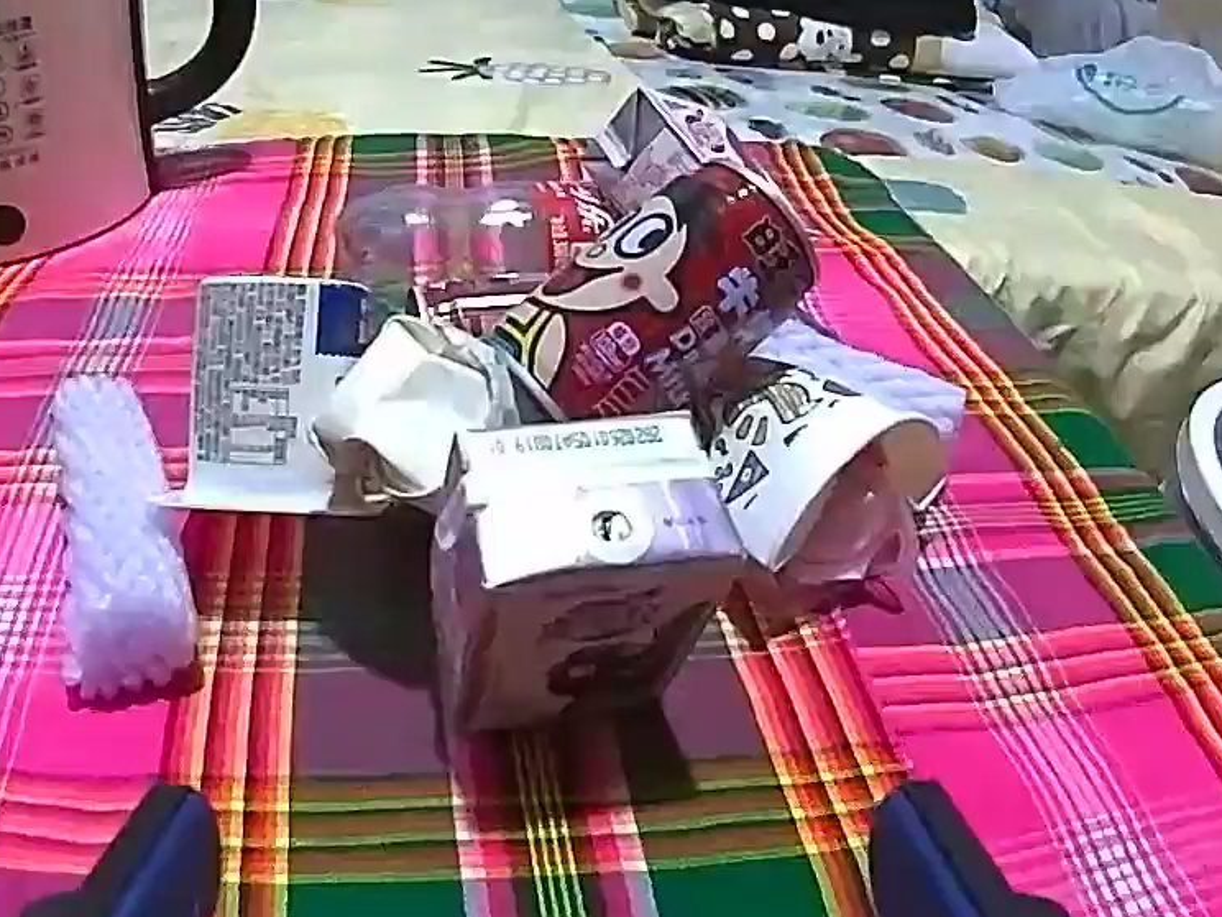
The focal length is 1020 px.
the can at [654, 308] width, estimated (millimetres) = 47
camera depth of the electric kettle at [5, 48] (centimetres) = 36.0
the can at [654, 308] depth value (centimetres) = 24.8
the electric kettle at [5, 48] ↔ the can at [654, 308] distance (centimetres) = 32.3
